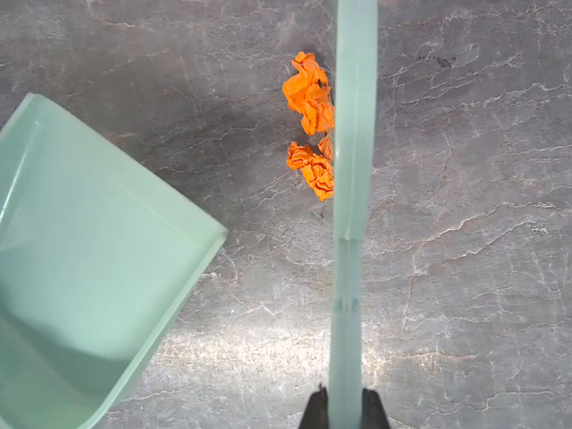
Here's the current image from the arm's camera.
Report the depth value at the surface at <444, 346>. 25.8 cm.
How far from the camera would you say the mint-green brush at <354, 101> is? 8.2 cm.
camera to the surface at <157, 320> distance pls 19.7 cm.
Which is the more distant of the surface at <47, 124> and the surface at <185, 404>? The surface at <185, 404>.
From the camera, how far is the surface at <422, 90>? 25.0 cm.
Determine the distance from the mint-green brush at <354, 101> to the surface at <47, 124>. 20.9 cm.
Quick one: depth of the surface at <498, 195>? 24.3 cm.
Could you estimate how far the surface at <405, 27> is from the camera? 25.0 cm.
